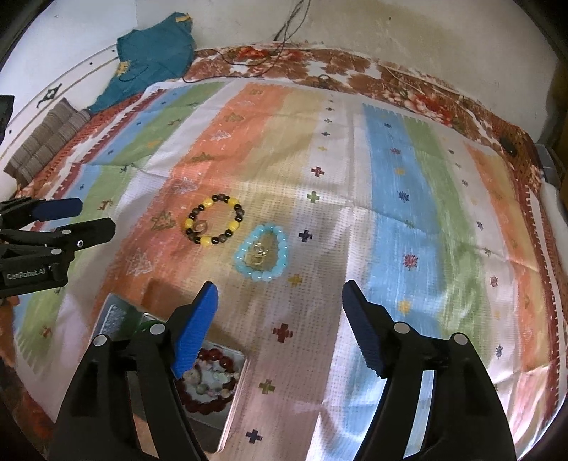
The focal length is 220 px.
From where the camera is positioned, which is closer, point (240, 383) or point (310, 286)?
point (240, 383)

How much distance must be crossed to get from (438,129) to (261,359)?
67.9 centimetres

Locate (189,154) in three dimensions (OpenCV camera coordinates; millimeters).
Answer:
(-163, -134, 337)

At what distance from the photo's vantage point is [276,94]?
1.535 feet

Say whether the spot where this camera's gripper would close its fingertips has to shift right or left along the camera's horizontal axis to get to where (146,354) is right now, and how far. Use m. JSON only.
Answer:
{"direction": "left", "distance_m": 0.050}

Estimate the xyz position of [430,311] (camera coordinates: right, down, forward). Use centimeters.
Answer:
(17.6, 9.6, 20.7)

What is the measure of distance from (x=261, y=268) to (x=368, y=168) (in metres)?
0.236

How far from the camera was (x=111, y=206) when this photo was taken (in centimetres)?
27.2

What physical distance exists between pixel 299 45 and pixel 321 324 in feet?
3.041

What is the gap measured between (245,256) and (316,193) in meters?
0.125

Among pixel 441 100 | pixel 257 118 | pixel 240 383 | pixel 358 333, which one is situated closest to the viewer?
pixel 358 333

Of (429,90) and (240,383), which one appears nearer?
(240,383)

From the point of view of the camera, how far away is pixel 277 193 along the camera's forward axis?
289mm

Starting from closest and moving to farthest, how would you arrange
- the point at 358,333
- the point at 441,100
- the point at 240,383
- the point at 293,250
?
the point at 358,333
the point at 240,383
the point at 293,250
the point at 441,100

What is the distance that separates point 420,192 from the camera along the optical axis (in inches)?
12.12

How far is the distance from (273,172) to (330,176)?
83mm

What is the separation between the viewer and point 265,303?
0.216 metres

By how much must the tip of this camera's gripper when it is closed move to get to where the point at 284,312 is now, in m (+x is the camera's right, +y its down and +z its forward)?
(0.000, 0.045, 0.081)

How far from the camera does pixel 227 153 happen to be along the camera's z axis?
1.109 feet

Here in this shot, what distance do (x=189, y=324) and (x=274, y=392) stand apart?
5.54 inches

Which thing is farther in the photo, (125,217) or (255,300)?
(125,217)

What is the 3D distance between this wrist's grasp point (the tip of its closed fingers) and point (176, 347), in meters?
0.076

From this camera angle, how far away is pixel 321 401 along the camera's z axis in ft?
0.483

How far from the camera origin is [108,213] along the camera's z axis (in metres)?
0.265

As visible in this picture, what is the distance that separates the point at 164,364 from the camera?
0.185 feet

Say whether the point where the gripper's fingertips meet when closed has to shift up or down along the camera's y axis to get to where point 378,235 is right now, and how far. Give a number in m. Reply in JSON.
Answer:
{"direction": "up", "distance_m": 0.032}

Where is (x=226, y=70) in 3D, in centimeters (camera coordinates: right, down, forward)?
(-19.7, -56.1, 58.4)
